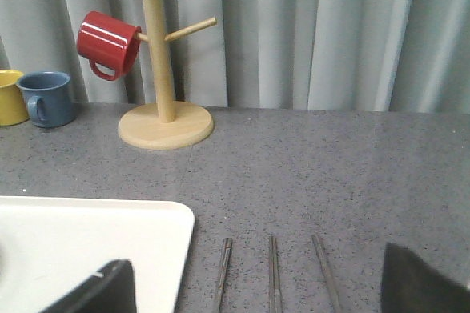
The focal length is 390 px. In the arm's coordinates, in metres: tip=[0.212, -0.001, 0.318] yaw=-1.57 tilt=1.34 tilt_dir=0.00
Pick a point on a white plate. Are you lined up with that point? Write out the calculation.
White plate: at (56, 240)
Where the gripper would land, going straight down: below the image
Error right in the image ≈ -0.217 m
Error up in the image ≈ 0.234 m
Image right, in the arm's axes = (cos(yaw), sin(yaw)) = (cos(-1.57), sin(-1.57)) = (0.001, -1.000)
Image up, in the arm's axes = (-sin(yaw), cos(yaw)) = (1.000, 0.001)
Move = error right × image right + error up × image up = -0.217 × (0.001, -1.000) + 0.234 × (1.000, 0.001) = (0.234, 0.217) m
Target = tip + move = (0.212, -0.001) + (0.234, 0.217) = (0.446, 0.216) m
Distance to move = √(0.234² + 0.217²) = 0.319 m
Lined up (within 0.02 m)? 0.319 ≥ 0.02, so no
